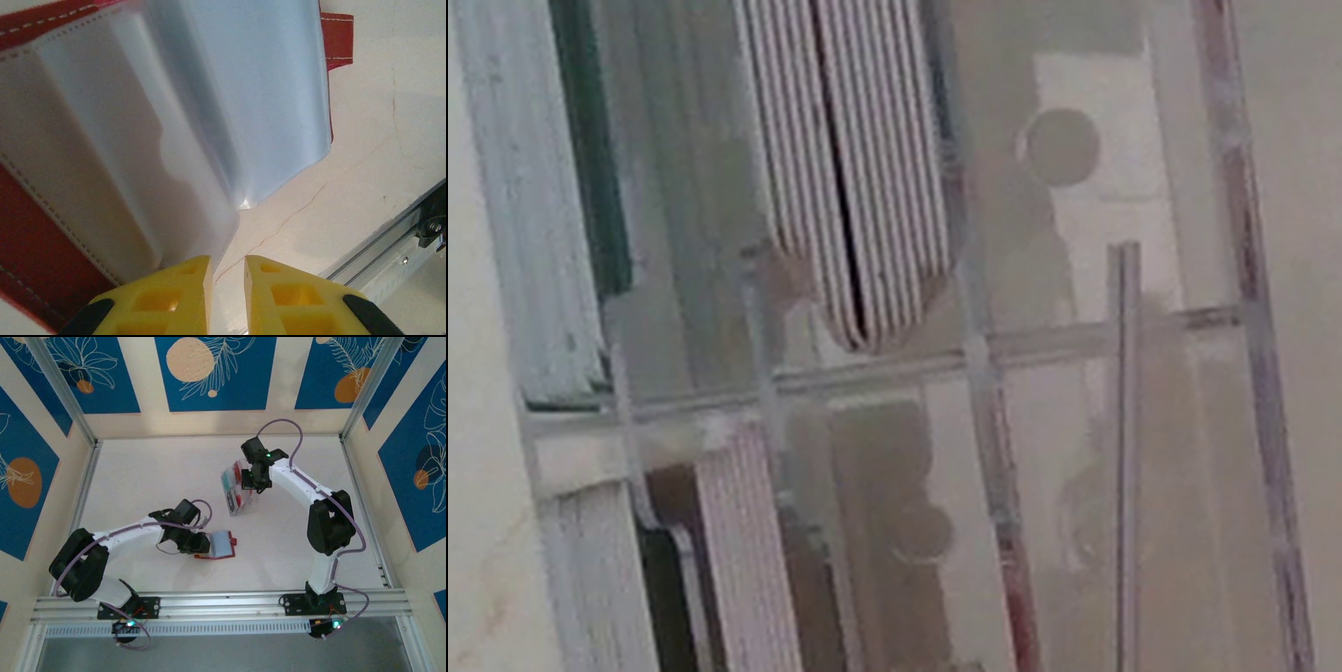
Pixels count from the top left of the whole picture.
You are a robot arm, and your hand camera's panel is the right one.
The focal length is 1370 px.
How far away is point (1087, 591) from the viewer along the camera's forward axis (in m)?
0.192

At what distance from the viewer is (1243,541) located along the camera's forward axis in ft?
0.625

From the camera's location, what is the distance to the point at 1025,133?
20.1 cm

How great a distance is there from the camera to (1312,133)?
0.190 meters

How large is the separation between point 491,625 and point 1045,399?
9.6cm

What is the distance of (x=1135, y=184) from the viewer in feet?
0.645

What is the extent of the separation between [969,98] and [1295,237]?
0.051m

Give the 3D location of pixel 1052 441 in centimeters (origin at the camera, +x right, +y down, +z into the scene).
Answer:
(2.3, 1.5, 19.5)

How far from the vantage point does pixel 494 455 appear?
8.76 inches

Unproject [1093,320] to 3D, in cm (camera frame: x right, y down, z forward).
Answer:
(2.9, -0.2, 19.6)

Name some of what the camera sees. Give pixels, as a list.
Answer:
- thin plastic card [1122, 615]

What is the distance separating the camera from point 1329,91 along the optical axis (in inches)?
7.48

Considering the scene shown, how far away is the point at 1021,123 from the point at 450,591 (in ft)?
0.380

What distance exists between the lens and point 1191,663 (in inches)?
7.53
